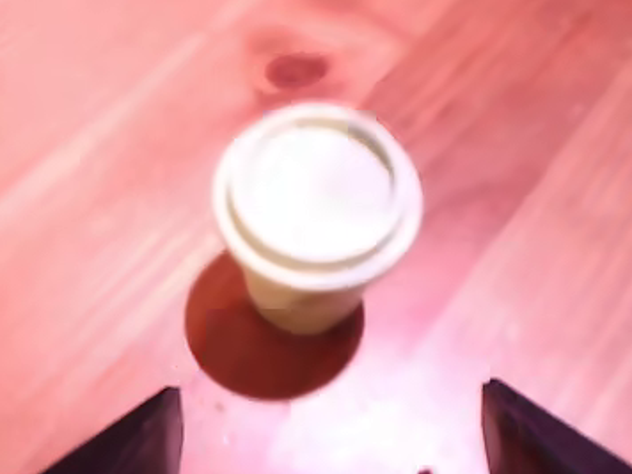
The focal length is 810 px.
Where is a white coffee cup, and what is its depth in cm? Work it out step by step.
Location: (316, 189)
Opposite edges: (240, 263), (400, 148)
Size in the image = √((400 − 240)² + (263 − 148)²) = 197 px
Actual size ≈ 3.5 cm
Depth = focal length × actual size ÷ size in the image = 810 × 3.5 ÷ 197 = 14.4 cm
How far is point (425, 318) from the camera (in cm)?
17.0
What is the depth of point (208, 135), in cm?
19.0
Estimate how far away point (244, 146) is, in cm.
14.1
